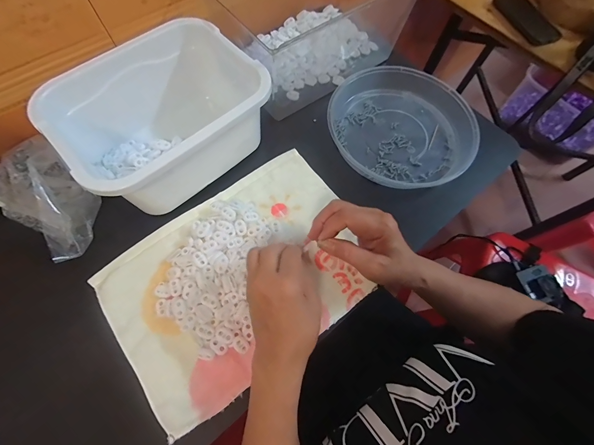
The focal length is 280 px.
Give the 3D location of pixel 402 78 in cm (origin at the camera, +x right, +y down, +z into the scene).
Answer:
(19.0, -25.9, 50.1)

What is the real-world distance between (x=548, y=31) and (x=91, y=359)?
1122mm

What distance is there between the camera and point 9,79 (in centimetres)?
37.6

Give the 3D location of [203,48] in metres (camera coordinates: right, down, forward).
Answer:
(-0.135, -0.253, 0.405)

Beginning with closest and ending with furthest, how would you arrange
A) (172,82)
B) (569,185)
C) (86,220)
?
(86,220) < (172,82) < (569,185)

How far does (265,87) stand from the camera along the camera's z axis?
1.177 feet

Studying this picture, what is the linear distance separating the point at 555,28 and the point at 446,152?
492mm

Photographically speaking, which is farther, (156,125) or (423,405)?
(156,125)

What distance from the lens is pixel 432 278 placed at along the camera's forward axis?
0.319 metres

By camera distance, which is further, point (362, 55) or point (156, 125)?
point (362, 55)

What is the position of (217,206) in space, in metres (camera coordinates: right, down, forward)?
(-0.112, -0.024, 0.400)

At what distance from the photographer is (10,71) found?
0.370 metres

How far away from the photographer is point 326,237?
0.991ft

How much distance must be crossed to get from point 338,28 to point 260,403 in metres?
0.634

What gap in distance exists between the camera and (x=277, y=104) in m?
0.489

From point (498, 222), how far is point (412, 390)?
1351mm

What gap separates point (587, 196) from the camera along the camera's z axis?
1331 mm

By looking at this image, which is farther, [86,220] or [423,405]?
[86,220]

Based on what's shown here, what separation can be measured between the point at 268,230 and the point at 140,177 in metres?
0.169

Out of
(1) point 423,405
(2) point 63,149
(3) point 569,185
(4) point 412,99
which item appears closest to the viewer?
(1) point 423,405

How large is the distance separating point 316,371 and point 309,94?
0.483 meters

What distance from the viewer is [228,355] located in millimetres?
338

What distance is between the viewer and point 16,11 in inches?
13.00
